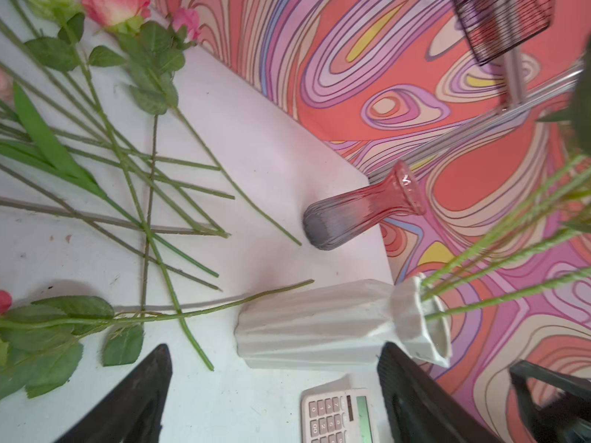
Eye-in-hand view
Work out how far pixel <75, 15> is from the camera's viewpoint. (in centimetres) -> 27.7 cm.
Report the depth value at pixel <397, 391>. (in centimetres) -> 8.0 cm.
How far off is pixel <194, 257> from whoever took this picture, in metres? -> 0.328 m.
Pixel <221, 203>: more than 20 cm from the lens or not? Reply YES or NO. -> YES.
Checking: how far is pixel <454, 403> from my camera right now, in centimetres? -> 6.8 cm.
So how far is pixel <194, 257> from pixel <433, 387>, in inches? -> 12.2 in.
